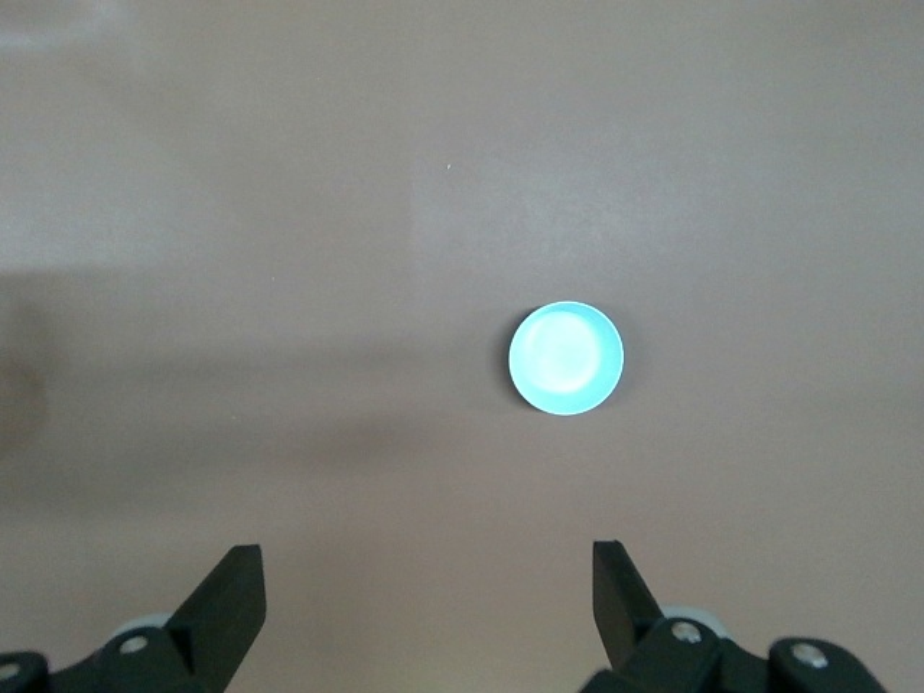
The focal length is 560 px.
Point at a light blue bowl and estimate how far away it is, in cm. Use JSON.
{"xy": [566, 347], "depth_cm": 62.2}
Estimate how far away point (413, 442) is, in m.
0.65
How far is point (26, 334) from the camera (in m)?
0.64
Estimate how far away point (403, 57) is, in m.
0.59
